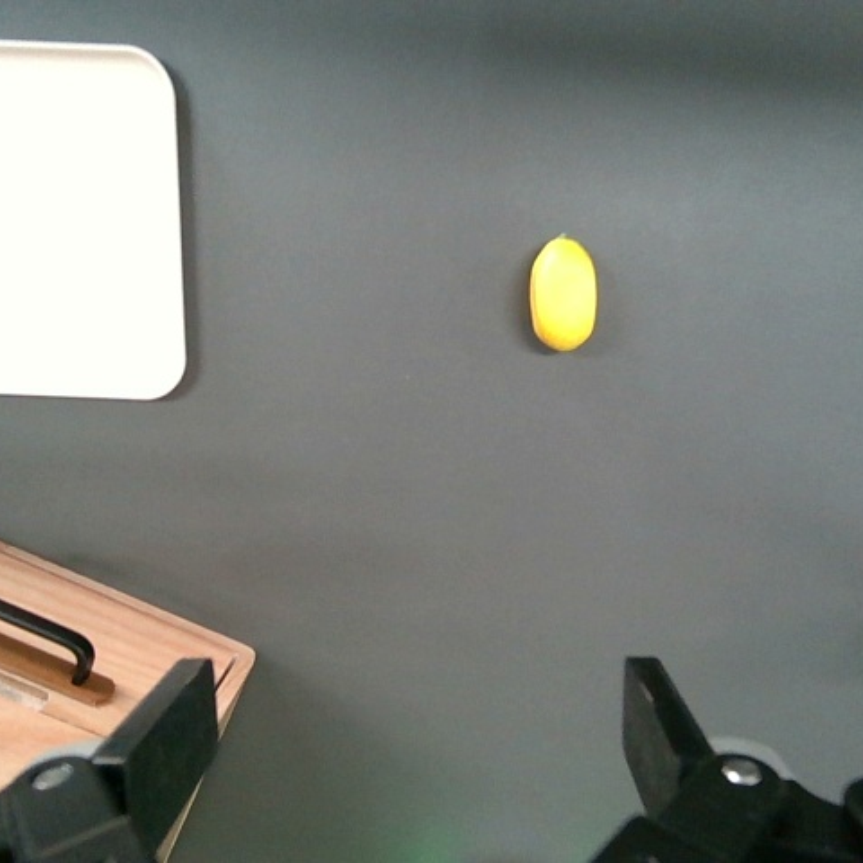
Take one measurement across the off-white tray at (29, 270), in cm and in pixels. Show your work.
Physical size ≈ 26.1 cm
Edges: (28, 44), (28, 392)
Size in pixels = 392 - 44 = 348 px
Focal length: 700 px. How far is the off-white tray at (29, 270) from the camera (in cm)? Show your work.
Depth = focal length · physical size / size in pixels = 700 · 26.1 / 348 = 52.5 cm
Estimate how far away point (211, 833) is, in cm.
64.7
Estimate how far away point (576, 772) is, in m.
0.634
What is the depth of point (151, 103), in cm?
51.4
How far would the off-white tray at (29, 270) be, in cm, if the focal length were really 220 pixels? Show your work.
Depth = focal length · physical size / size in pixels = 220 · 26.1 / 348 = 16.5 cm
